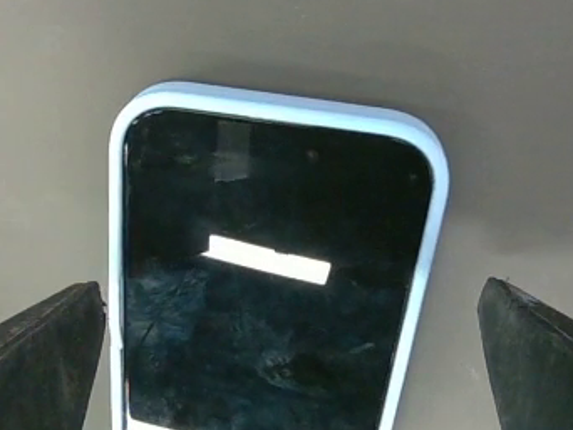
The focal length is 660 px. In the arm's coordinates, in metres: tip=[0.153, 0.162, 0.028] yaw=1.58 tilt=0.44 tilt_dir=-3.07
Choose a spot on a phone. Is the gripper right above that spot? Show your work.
Phone: at (277, 220)
Where the gripper would land: (289, 277)
Error right in the picture ≈ -0.003 m
Error up in the picture ≈ 0.015 m
Picture right, in the arm's axes = (cos(yaw), sin(yaw)) = (cos(1.58), sin(1.58)) = (-0.009, 1.000)
Picture up, in the arm's axes = (-sin(yaw), cos(yaw)) = (-1.000, -0.009)
Move = error right * picture right + error up * picture up = -0.003 * (-0.009, 1.000) + 0.015 * (-1.000, -0.009) = (-0.015, -0.003) m
New position = tip + move = (0.153, 0.162) + (-0.015, -0.003) = (0.138, 0.159) m
Length of the move = sqrt((-0.015)^2 + (-0.003)^2) = 0.015 m
Lined up (within 0.02 m)? 0.015 < 0.02, so yes
